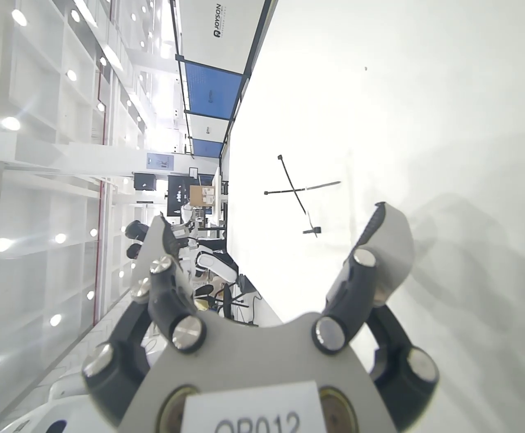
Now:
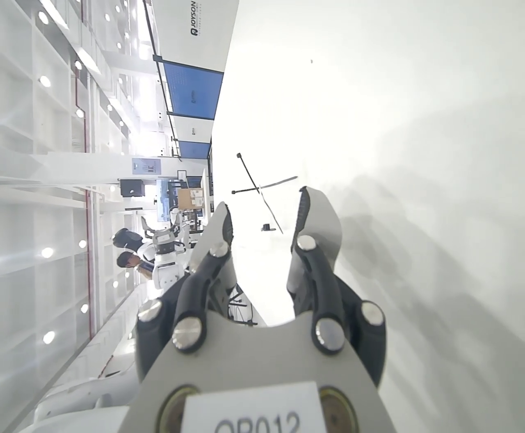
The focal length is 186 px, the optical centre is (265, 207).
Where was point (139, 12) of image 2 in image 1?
[163, 13]
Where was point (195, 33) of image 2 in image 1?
[218, 34]
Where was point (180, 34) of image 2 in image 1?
[203, 35]
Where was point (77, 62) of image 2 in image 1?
[102, 58]
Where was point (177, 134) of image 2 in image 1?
[192, 132]
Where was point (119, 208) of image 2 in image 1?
[131, 200]
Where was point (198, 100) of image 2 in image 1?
[215, 100]
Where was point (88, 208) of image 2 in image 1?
[101, 198]
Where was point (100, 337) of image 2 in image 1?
[103, 325]
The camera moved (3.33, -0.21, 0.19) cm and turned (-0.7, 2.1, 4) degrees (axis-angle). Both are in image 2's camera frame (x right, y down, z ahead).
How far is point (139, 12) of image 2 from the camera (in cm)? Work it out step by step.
Match in image 1: (163, 13)
Lens distortion: small
With the camera's turn undone = (163, 13) rotated by (0.7, -2.1, -4) degrees = (139, 12)
Parallax in x = 139 − 139 = 0 px, too small to triangulate
Estimated depth ≈ 497.9 cm
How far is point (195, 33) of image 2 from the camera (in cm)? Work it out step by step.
Match in image 1: (218, 34)
Lens distortion: small
With the camera's turn undone = (218, 34) rotated by (0.7, -2.1, -4) degrees = (198, 32)
Parallax in x = 198 − 195 = 3 px, too small to triangulate
Estimated depth ≈ 225.5 cm
